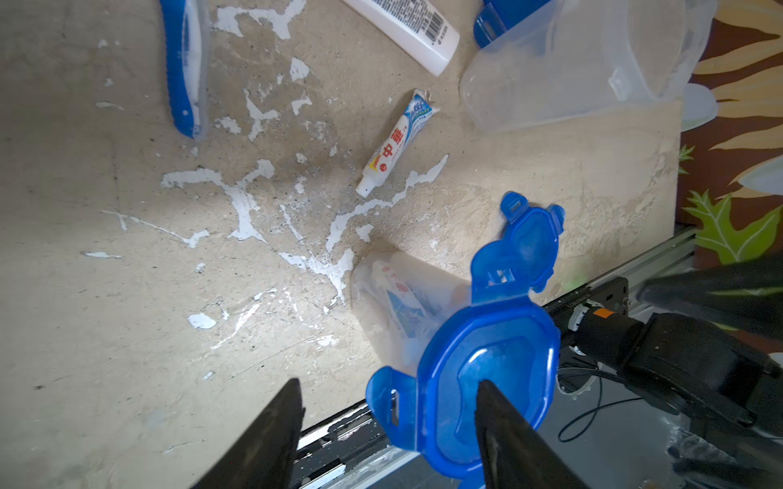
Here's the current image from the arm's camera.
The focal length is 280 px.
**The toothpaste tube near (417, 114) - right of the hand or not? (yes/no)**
Yes

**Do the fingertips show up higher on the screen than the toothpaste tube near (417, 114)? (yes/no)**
No

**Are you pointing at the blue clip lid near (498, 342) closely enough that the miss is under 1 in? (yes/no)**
No

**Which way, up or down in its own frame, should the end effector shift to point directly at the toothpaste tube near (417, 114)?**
Up

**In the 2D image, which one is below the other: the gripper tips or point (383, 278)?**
The gripper tips

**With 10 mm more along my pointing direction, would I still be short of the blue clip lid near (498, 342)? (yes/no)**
Yes

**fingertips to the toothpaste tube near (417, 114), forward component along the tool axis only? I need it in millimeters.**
193 mm

